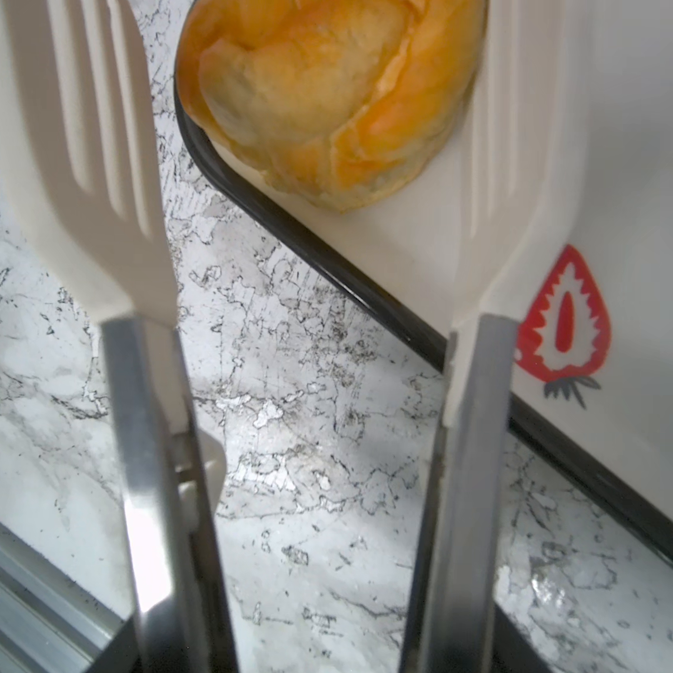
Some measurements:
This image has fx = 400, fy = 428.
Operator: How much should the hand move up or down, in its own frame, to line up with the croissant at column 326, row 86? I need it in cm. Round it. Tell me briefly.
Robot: Move the gripper 10 centimeters up.
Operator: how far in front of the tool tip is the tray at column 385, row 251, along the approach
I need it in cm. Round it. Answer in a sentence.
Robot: Along where the gripper points, the separation between its tips and the tray at column 385, row 251 is 7 centimeters.
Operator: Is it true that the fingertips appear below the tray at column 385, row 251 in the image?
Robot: Yes.
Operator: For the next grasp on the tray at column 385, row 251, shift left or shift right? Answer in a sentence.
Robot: To reach the tray at column 385, row 251, the hand has to go right.
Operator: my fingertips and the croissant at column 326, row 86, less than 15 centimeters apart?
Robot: Yes
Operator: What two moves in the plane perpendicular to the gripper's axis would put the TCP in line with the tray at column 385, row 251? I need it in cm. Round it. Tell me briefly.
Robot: Move the gripper 2 centimeters right and 5 centimeters up.
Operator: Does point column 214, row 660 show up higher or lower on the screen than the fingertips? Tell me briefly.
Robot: In the photo, point column 214, row 660 appears lower than the fingertips.
